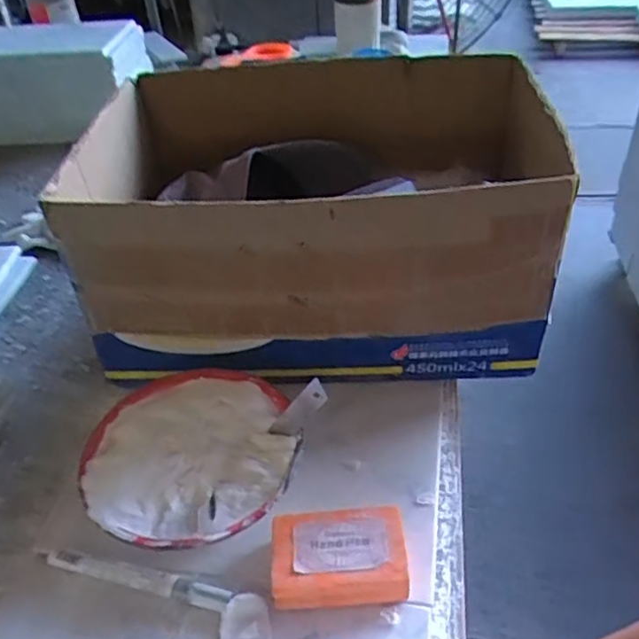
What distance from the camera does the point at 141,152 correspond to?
0.692 meters

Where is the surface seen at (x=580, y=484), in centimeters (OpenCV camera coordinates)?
(56.9, 36.0, 142.4)

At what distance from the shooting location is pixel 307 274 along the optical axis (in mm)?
524

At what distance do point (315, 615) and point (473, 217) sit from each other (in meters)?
0.302

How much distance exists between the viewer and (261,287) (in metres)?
0.536

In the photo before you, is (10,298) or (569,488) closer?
(10,298)

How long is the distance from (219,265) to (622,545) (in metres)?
1.198

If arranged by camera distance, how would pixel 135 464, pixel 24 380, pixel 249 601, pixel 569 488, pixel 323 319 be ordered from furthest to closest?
pixel 569 488 > pixel 24 380 > pixel 323 319 > pixel 135 464 > pixel 249 601

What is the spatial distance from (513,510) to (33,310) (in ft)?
3.420

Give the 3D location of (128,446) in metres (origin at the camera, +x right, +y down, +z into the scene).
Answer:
(-0.150, 0.099, 0.511)

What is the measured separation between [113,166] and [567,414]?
1254mm

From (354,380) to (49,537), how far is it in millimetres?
285

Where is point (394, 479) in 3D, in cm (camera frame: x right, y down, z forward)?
(6.0, 12.7, 52.2)

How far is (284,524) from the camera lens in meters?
0.469

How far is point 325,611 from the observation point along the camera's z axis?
444mm

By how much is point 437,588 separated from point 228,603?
149mm

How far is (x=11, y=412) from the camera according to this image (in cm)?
62.3

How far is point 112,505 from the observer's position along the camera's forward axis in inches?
18.34

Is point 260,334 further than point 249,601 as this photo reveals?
Yes

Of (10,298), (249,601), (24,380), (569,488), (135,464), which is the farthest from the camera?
(569,488)

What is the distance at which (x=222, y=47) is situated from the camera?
56.50 inches

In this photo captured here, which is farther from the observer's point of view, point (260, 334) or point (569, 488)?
point (569, 488)

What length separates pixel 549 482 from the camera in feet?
4.664
